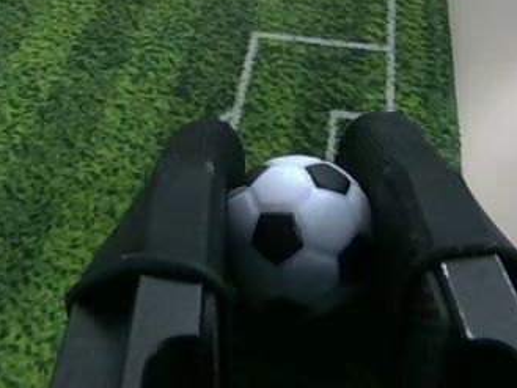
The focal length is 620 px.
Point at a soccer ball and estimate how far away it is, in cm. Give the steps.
Position in the image: (296, 230)
Opposite edges: (299, 156), (299, 316)
Apparent size = 316 - 156 = 160 px
Actual size: about 2.0 cm
Depth = focal length * actual size / apparent size = 620 * 2.0 / 160 = 7.8 cm
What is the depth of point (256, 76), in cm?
13.2
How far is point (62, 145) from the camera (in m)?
0.117
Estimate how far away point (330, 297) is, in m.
0.076
